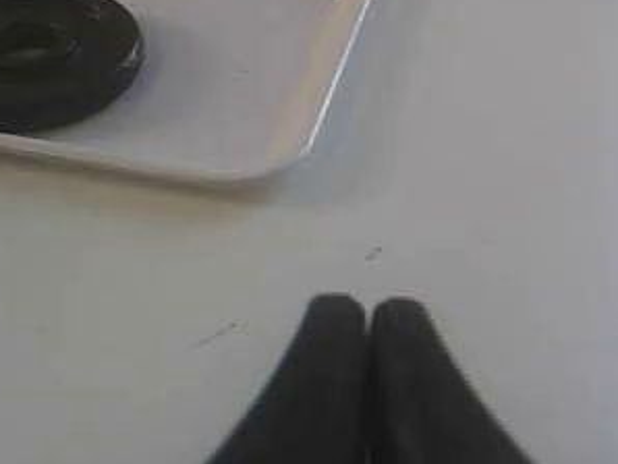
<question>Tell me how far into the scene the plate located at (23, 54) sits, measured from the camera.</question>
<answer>40.8 cm</answer>
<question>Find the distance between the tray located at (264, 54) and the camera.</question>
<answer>43.2 cm</answer>
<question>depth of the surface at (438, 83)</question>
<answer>41.9 cm</answer>
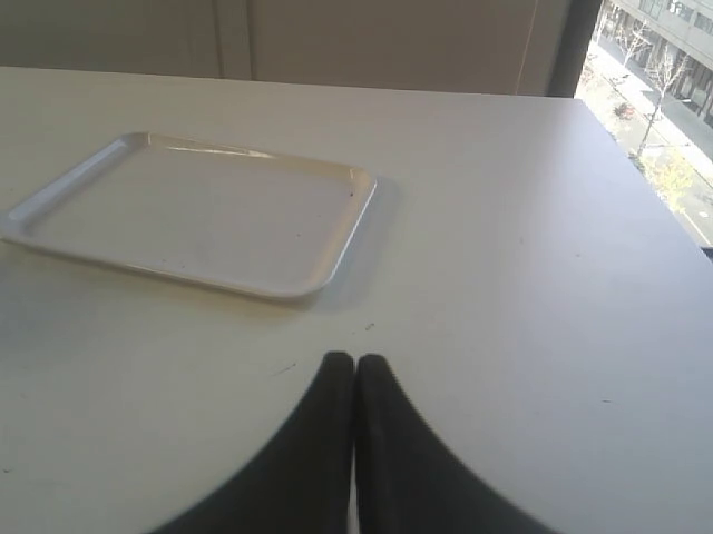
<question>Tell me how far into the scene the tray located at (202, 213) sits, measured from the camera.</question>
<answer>44.6 cm</answer>
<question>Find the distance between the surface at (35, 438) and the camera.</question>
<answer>27.4 cm</answer>
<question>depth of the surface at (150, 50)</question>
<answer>107.3 cm</answer>
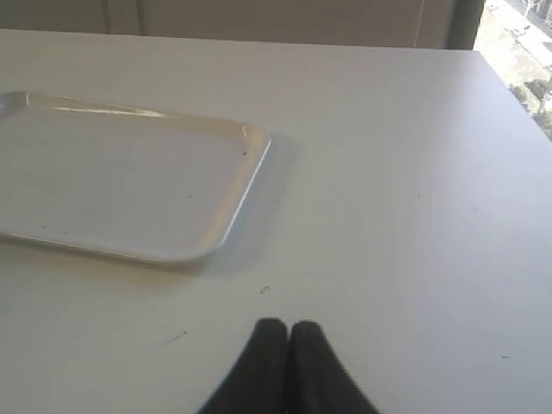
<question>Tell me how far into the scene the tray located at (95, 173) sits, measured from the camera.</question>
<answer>44.4 cm</answer>
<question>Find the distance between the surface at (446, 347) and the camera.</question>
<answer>31.2 cm</answer>
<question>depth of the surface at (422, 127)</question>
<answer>52.3 cm</answer>
